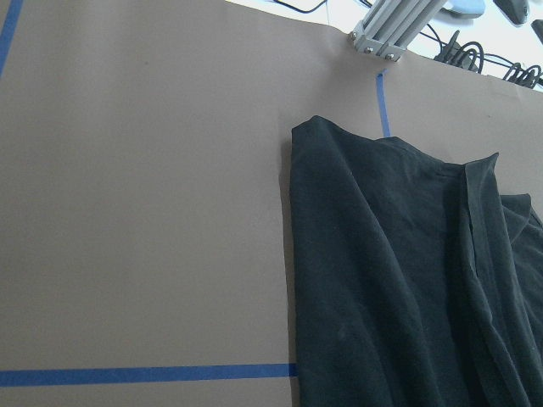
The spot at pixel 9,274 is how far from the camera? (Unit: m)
0.279 metres
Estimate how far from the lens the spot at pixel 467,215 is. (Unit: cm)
45.4 centimetres
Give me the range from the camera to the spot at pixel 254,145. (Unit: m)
0.397 metres
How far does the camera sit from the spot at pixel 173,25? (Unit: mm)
420 millimetres
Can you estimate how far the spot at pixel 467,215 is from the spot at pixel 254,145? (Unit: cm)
25.8 centimetres
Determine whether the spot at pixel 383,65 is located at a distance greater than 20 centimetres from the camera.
Yep
